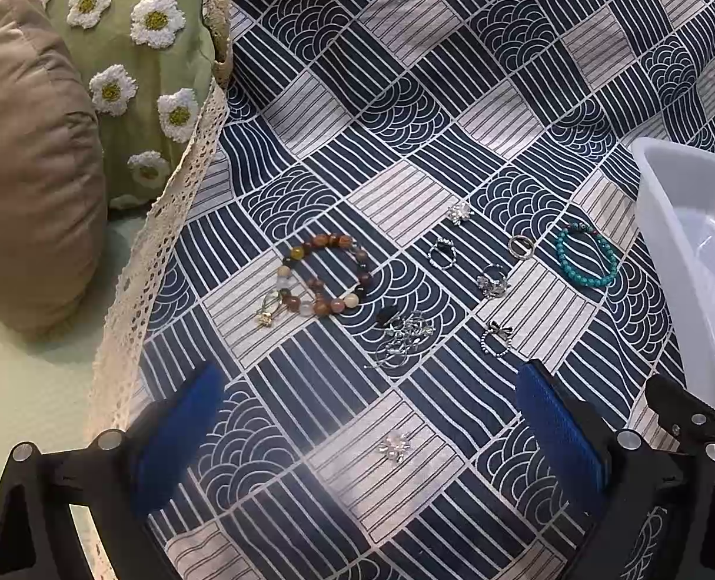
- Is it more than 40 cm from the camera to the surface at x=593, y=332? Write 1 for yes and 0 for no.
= 0
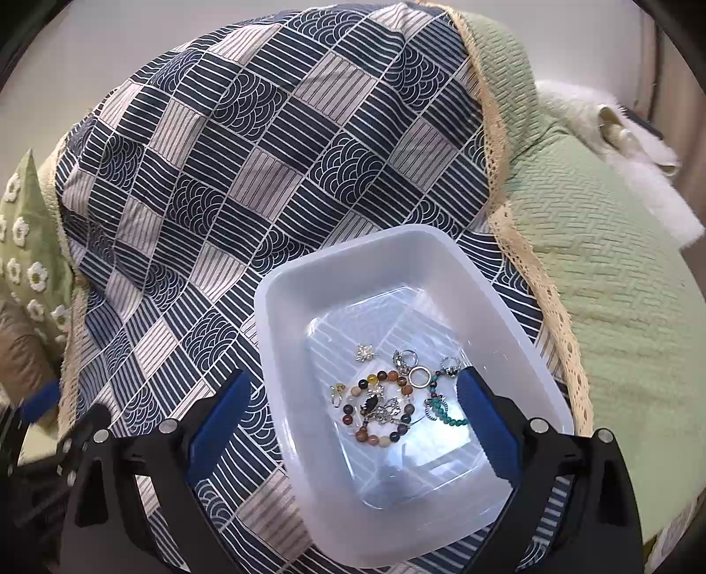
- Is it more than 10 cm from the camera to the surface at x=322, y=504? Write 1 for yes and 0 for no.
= 1
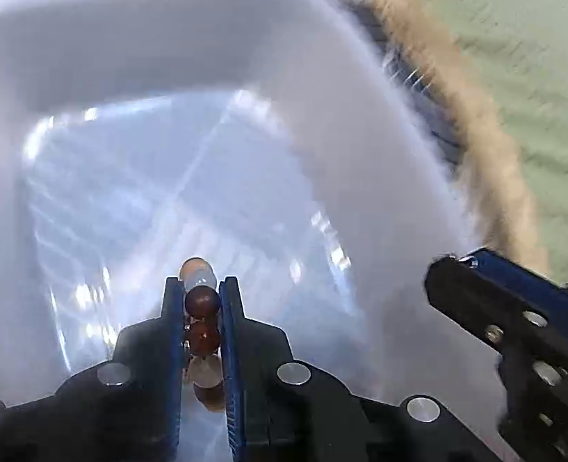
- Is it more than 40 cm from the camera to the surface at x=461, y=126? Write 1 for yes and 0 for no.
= 0
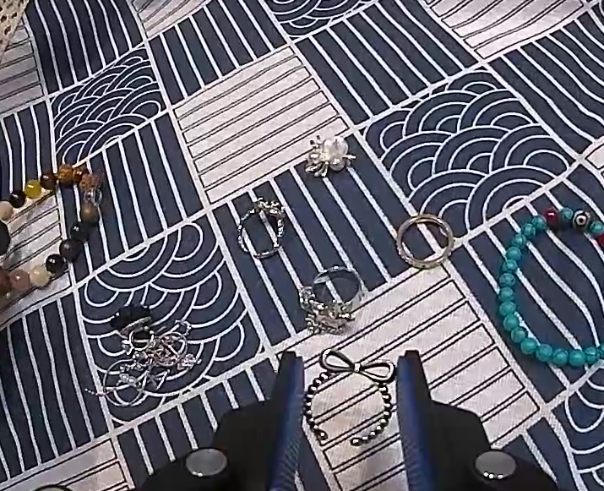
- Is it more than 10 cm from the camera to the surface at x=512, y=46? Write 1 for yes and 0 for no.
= 1
